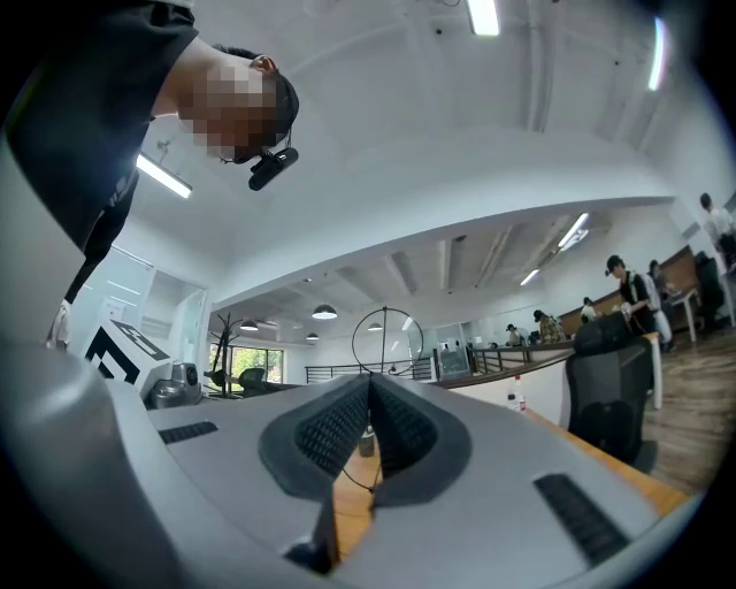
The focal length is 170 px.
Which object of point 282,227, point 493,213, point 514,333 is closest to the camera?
point 493,213

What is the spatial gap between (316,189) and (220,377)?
250.3 centimetres

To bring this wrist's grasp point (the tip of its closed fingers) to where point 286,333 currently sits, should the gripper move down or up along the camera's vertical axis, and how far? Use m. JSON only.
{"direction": "down", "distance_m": 1.336}

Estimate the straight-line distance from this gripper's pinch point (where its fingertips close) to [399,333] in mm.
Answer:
6234

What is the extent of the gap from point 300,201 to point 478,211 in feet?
6.957

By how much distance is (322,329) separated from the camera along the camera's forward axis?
250.53 inches

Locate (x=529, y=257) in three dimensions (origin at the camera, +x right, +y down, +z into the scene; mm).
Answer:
(4296, -915, 3627)

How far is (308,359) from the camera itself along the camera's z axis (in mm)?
6189

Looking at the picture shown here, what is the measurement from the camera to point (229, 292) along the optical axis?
87.71 inches

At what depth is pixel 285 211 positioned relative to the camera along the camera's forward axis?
86.90 inches

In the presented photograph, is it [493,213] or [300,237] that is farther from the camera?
[300,237]

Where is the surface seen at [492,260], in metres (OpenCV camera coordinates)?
(3.146, -0.781, 3.843)

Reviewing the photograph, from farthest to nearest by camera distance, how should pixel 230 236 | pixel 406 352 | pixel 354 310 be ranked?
1. pixel 354 310
2. pixel 406 352
3. pixel 230 236

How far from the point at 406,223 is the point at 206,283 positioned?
316.6 cm

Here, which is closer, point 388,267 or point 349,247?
point 349,247

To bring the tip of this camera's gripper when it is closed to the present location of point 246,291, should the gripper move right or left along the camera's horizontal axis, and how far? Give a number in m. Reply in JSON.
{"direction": "left", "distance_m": 1.619}

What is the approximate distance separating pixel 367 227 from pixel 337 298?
4163mm

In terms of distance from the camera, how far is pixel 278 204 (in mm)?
2332

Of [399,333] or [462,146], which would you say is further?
[399,333]

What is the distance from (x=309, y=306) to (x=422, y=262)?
12.190 feet

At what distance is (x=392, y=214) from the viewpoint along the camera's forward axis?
1.506m

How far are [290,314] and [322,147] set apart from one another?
5079 mm

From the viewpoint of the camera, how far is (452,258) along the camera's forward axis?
4.070 metres

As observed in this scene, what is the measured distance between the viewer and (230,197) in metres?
2.063

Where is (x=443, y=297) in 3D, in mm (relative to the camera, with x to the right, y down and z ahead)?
(2527, 206, 5633)

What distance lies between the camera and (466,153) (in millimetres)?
1440

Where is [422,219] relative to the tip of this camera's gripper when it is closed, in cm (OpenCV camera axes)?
(46.2, -66.3, 126.8)
